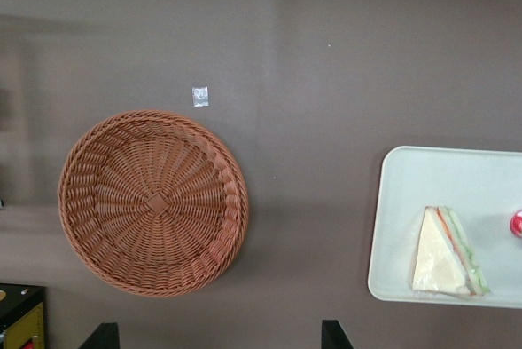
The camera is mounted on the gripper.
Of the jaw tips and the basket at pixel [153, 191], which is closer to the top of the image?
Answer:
the basket at pixel [153, 191]
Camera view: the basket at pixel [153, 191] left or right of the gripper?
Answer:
left
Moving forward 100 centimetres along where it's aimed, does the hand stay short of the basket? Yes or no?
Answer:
no
